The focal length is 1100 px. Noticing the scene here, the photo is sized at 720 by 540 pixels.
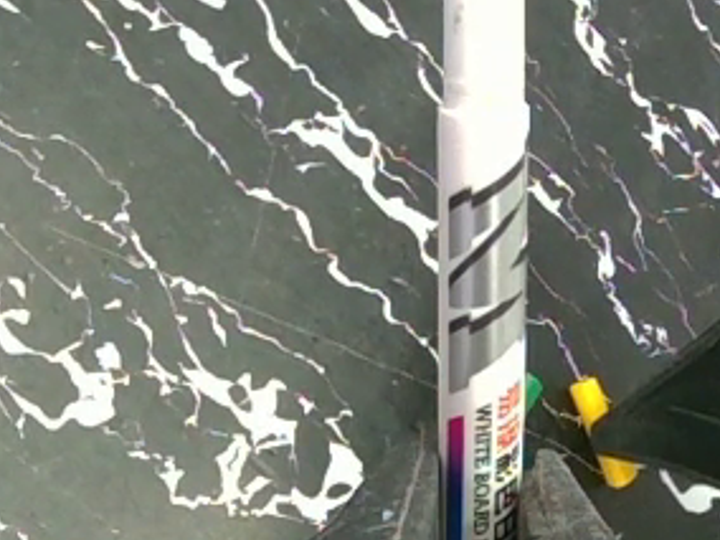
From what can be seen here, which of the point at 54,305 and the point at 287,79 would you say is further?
the point at 287,79

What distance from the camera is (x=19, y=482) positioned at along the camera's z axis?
29.1 cm

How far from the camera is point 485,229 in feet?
0.388

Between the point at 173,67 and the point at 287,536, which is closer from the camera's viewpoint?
the point at 287,536

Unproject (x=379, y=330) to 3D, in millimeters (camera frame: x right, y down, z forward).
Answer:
(8, 21, 372)

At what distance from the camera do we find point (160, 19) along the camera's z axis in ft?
1.184

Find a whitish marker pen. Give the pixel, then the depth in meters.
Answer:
[480,199], 0.117 meters

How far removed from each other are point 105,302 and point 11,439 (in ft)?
0.155

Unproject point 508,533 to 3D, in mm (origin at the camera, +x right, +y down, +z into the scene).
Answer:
(18, 31, 128)

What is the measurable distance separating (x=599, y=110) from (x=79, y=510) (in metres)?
0.284

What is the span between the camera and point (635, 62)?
49.9 cm

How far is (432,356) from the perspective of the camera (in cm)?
38.0

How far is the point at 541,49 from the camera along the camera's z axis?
0.465 metres

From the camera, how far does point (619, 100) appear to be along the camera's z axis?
0.486m

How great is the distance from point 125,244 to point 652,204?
247 mm

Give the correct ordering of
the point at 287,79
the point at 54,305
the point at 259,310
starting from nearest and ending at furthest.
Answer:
the point at 54,305, the point at 259,310, the point at 287,79

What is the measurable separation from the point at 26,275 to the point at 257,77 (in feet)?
0.355

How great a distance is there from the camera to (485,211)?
0.386 feet
